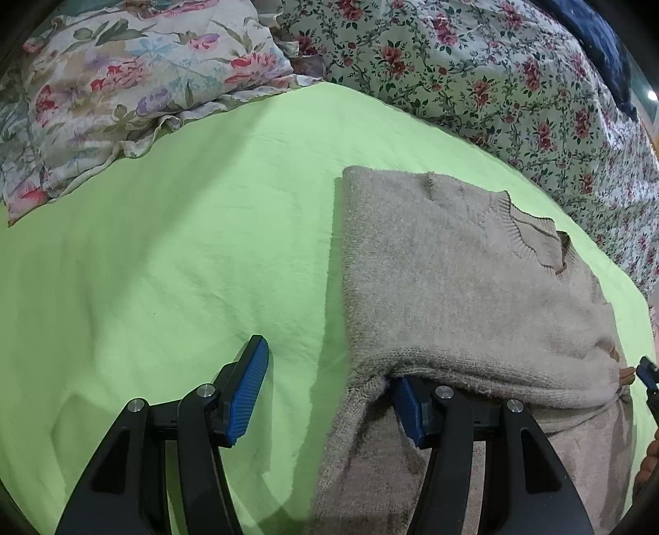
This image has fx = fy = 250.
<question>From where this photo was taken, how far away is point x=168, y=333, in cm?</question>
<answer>~10.5 centimetres</answer>
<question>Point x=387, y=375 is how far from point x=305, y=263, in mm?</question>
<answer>~79 millimetres</answer>
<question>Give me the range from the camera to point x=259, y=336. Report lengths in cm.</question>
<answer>~11.1 centimetres</answer>
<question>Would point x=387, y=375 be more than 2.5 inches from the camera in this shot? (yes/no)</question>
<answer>yes</answer>
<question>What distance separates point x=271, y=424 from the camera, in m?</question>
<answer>~0.094 metres</answer>
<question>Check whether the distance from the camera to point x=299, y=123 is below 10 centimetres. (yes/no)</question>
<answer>no</answer>
